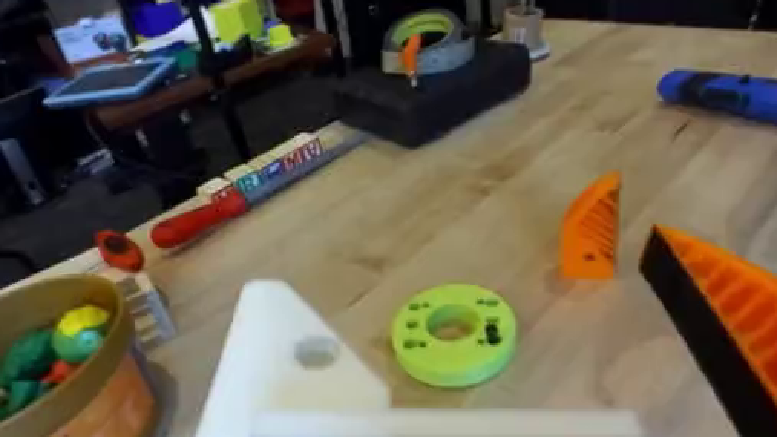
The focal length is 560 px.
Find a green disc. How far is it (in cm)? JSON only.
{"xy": [455, 331], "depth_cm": 41.9}
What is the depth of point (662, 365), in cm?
36.5
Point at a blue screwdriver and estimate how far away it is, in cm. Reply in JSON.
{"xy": [760, 95], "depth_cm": 58.5}
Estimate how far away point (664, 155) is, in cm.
58.2
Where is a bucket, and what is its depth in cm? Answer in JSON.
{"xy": [16, 374], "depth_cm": 36.4}
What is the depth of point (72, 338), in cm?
33.1
